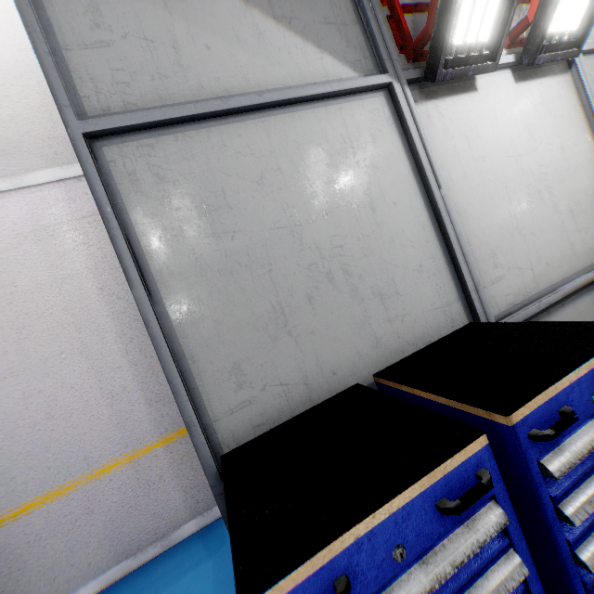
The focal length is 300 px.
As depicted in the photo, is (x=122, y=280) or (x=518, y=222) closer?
(x=518, y=222)

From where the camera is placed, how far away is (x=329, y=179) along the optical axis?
1.85m

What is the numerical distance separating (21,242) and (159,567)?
347 cm

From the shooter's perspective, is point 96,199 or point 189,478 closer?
point 96,199

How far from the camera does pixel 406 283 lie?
1947 mm

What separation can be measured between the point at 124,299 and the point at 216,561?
105 inches

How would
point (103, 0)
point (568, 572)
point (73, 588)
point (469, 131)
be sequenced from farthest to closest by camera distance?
point (73, 588) → point (469, 131) → point (103, 0) → point (568, 572)

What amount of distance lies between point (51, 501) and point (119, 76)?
12.0 ft

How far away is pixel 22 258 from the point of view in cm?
295

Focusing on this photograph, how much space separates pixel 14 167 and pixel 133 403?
268 cm

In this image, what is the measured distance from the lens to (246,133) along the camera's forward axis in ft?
5.62

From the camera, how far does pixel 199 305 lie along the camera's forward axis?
1.55 m

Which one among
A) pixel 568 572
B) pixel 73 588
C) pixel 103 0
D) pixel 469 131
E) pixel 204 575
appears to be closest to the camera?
pixel 568 572

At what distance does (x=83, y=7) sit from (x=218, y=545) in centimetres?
413

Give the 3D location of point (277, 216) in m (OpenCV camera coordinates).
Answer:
(-0.11, -0.47, 1.73)

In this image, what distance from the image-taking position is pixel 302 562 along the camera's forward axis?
2.34 feet

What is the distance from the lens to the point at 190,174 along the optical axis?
1601 mm

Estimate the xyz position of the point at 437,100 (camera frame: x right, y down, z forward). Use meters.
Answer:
(1.03, -1.43, 2.17)

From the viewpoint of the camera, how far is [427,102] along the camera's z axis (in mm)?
2137

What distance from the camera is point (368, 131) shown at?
197 cm

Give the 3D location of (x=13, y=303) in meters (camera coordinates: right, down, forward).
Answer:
(-2.77, 0.07, 2.90)

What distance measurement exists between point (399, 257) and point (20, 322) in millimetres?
3540

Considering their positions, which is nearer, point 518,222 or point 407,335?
point 407,335
